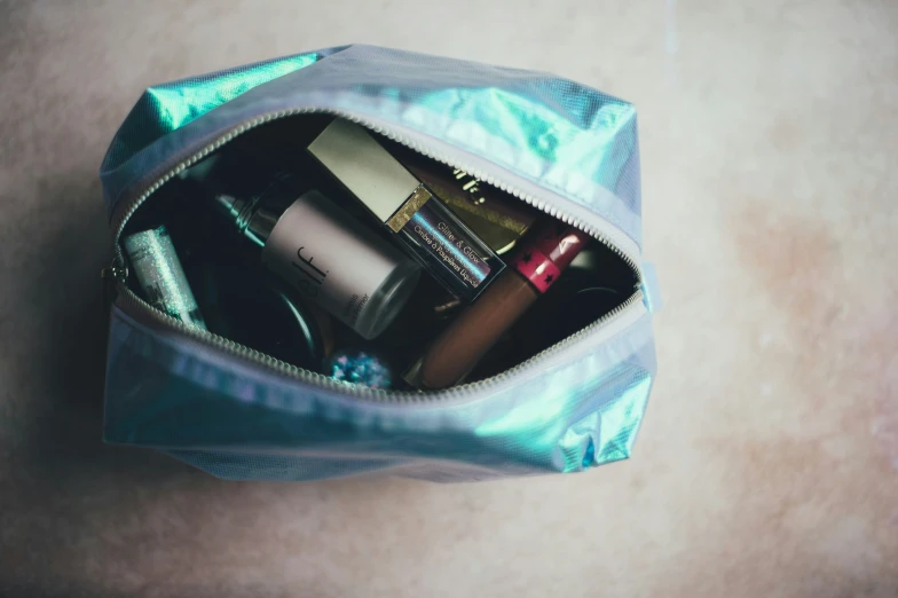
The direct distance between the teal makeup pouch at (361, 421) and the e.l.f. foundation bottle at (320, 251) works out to 6.4 centimetres.
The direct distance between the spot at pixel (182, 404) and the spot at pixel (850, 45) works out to 35.5 centimetres.
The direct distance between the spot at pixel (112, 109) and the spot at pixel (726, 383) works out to 32.1 centimetres.
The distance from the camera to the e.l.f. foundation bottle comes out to 27.1 centimetres.
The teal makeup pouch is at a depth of 24.9 centimetres.
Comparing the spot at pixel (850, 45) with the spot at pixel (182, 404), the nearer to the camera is the spot at pixel (182, 404).
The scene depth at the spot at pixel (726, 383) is 36.4 centimetres.
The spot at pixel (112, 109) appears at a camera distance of 35.5 centimetres.
